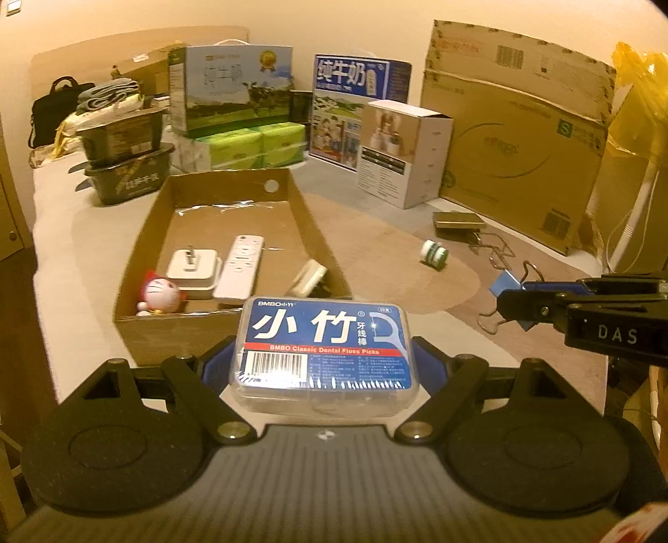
### Tell me the distance from the camera to the point at <388, 336>. Round it. Reply in plain English.
Looking through the camera, the point at <388, 336> is about 5 in away.

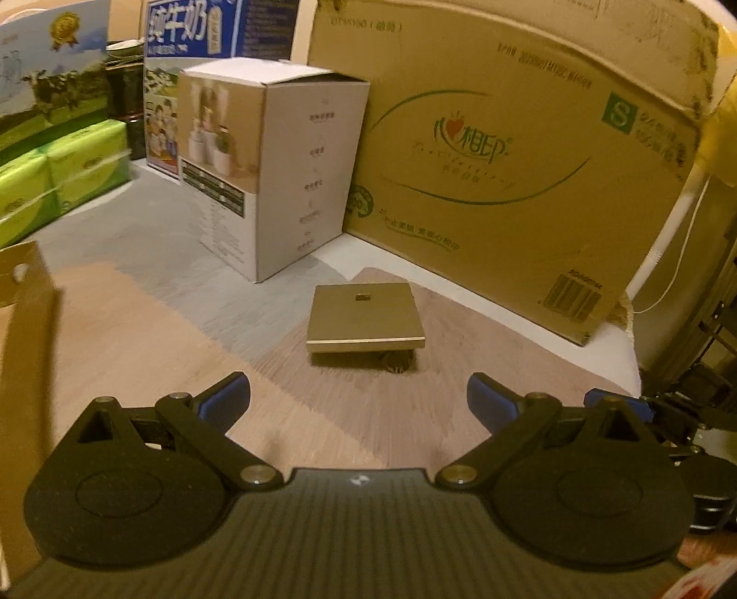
### Tell me the distance from the camera to the point at <542, 233>. Round it. Reply in plain English.
Looking through the camera, the point at <542, 233> is about 12 in away.

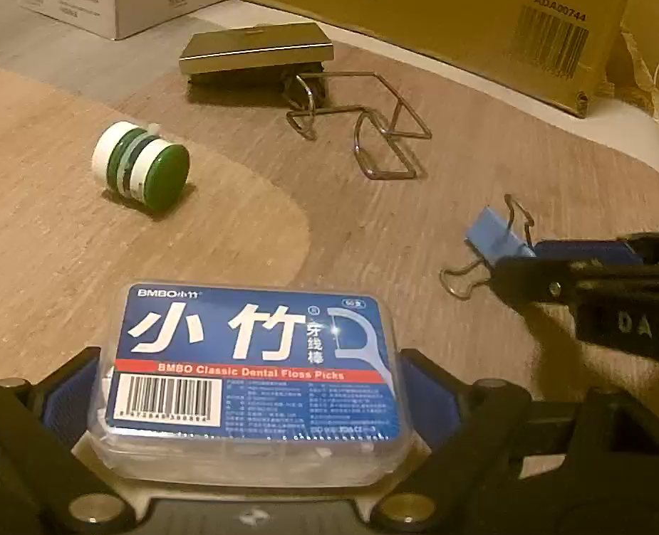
### Tell me the distance from the camera to the point at <501, 189>. Round it. Reply in plain English.
Looking through the camera, the point at <501, 189> is about 11 in away.

